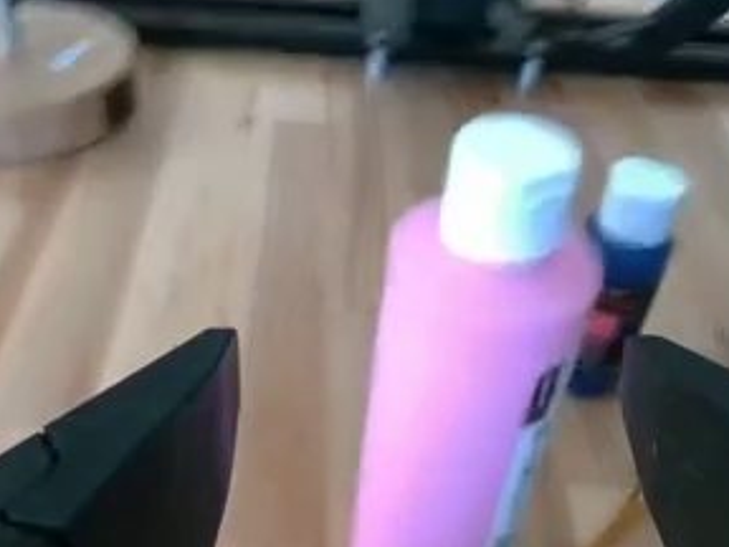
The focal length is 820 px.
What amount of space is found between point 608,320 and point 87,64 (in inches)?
12.62

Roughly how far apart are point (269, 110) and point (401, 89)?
0.09m

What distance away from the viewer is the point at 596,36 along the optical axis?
1.884ft

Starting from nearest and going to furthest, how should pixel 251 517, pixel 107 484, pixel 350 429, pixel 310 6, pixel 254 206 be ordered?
pixel 107 484, pixel 251 517, pixel 350 429, pixel 254 206, pixel 310 6

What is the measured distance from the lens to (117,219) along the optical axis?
1.336 ft

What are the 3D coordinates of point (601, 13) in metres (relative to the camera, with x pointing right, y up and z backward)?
(0.180, 0.198, -0.617)

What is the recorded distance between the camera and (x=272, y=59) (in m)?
0.56

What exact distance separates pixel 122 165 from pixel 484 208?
12.38 inches

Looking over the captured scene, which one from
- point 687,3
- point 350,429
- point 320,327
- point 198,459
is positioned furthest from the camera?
point 687,3

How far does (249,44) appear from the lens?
1.833ft

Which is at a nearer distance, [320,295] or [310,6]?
[320,295]

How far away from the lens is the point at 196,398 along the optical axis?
86mm

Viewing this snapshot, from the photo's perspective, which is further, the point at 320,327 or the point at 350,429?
the point at 320,327

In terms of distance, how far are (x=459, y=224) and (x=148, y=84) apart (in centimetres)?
38.6

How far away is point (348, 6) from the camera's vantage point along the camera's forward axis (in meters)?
0.60

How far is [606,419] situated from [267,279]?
0.526ft

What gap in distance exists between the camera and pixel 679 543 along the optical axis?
0.306 feet

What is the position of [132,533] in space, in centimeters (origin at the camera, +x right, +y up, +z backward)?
(-2.0, -2.2, -7.1)

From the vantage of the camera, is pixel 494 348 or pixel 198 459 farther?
pixel 494 348

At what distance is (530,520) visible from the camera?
293 mm

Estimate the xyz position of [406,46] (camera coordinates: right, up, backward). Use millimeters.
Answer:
(28, 155, -556)

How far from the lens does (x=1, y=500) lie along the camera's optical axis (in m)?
0.06

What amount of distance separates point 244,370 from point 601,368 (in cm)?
14.4
